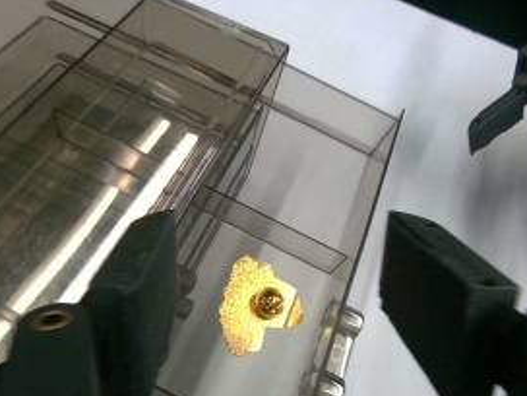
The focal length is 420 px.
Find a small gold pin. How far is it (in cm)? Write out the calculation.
Location: (260, 307)
Opposite edges: (221, 323), (282, 282)
Span in the image = sqrt((282 - 221)^2 + (323 - 282)^2) = 73 px
True span ≈ 2.8 cm
Distance = focal length * true span / span in the image = 420 * 2.8 / 73 = 16.1 cm
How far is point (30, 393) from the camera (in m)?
0.05
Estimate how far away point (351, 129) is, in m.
0.20
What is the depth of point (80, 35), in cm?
22.4
